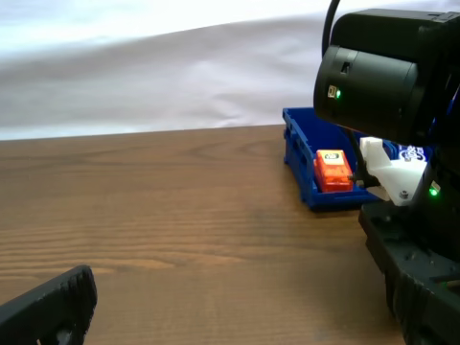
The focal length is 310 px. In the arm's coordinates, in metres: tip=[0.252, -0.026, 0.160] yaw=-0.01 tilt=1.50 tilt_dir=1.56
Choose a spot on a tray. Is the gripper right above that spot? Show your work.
Tray: at (308, 172)
Going straight down, the gripper lands: below the image
Error right in the image: about 0.067 m
Error up in the image: about 0.267 m
Image right, in the arm's axes = (cos(yaw), sin(yaw)) = (cos(-0.01), sin(-0.01)) = (1.000, -0.010)
Image up, in the arm's axes = (-sin(yaw), cos(yaw)) = (0.010, 1.000)
Move = error right * image right + error up * image up = 0.067 * (1.000, -0.010) + 0.267 * (0.010, 1.000) = (0.070, 0.266) m
New position = tip + move = (0.252, -0.026) + (0.070, 0.266) = (0.322, 0.240) m
Length of the move = sqrt(0.070^2 + 0.266^2) = 0.275 m
Lined up (within 0.02 m)? 0.275 >= 0.02, so no
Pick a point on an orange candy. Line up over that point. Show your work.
Orange candy: at (332, 170)
Going straight down, the gripper lands: below the image
Error right in the image: about 0.098 m
Error up in the image: about 0.276 m
Image right, in the arm's axes = (cos(yaw), sin(yaw)) = (cos(-0.01), sin(-0.01)) = (1.000, -0.010)
Image up, in the arm's axes = (-sin(yaw), cos(yaw)) = (0.010, 1.000)
Move = error right * image right + error up * image up = 0.098 * (1.000, -0.010) + 0.276 * (0.010, 1.000) = (0.101, 0.275) m
New position = tip + move = (0.252, -0.026) + (0.101, 0.275) = (0.353, 0.249) m
Length of the move = sqrt(0.101^2 + 0.275^2) = 0.293 m
Lined up to begin with (within 0.02 m)? 0.293 >= 0.02, so no
